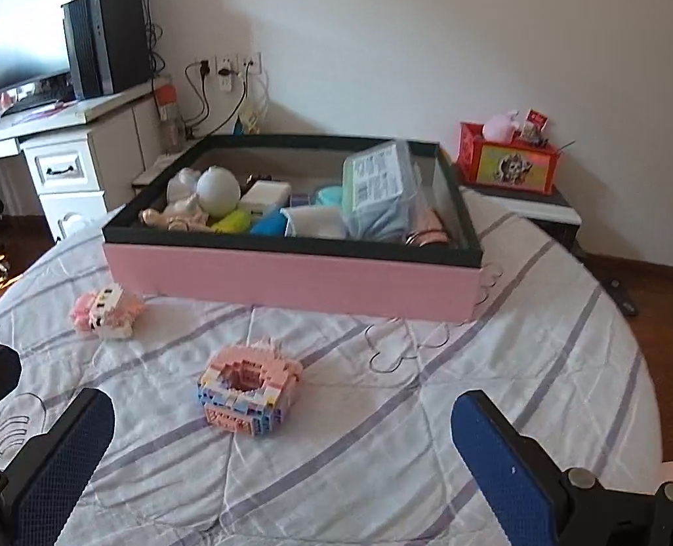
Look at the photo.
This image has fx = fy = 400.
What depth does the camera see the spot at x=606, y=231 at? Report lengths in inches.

60.0 inches

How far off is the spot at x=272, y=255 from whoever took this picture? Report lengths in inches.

10.4 inches

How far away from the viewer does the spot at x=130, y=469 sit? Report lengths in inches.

6.8 inches

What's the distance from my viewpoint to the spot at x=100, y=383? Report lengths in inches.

8.5 inches

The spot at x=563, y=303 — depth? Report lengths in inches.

11.6 inches

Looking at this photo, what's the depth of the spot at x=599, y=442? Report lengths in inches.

7.5 inches

